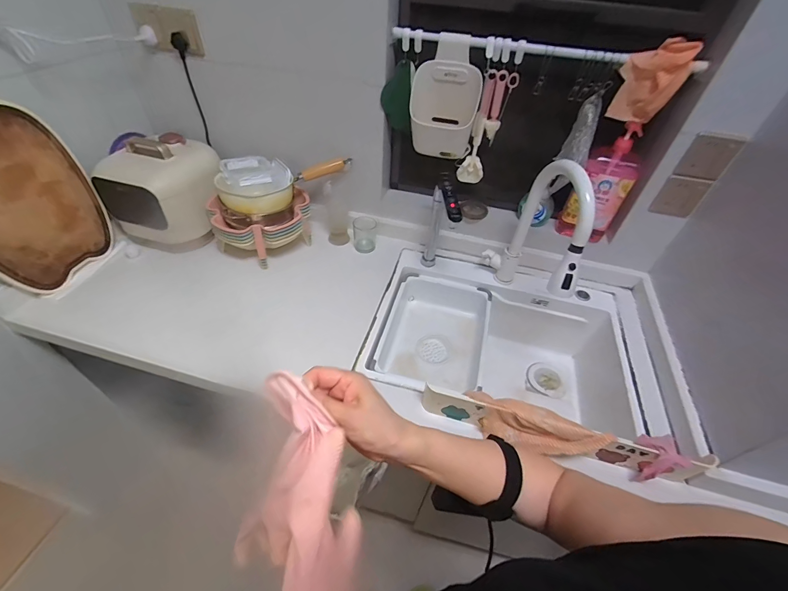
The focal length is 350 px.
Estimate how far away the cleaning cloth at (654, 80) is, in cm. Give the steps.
Edge pixels: (682, 37), (616, 120)
Physical size ≈ 21.3 cm
Size in the image = sqrt((682 - 616)^2 + (120 - 37)^2) = 106 px
Depth = focal length * physical size / size in the image = 350 * 21.3 / 106 = 70.3 cm
